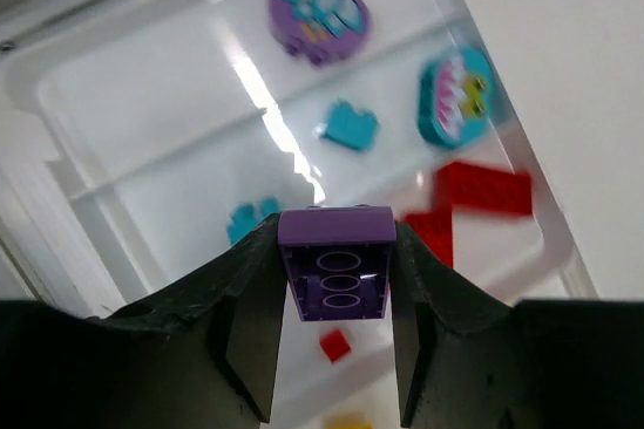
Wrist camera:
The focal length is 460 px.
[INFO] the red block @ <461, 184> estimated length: 6.7 centimeters
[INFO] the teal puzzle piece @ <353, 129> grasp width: 3.0 centimeters
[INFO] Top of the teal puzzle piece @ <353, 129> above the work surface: 4.1 centimeters
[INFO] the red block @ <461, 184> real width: 2.9 centimeters
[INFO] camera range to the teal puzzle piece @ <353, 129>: 28.0 centimeters
